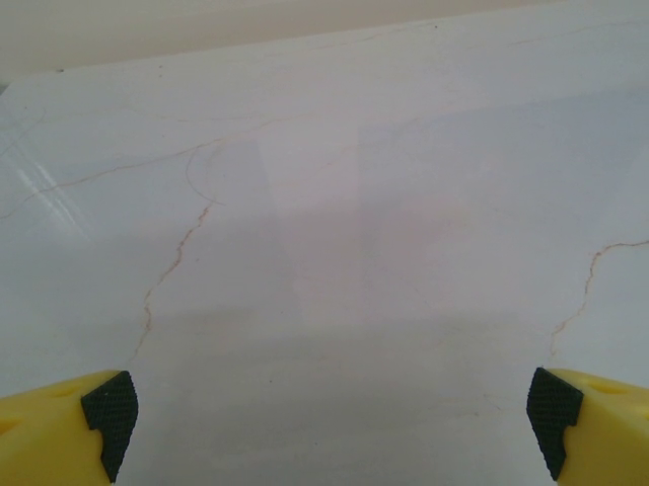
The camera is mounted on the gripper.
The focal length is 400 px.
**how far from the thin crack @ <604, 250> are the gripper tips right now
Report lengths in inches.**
6.7

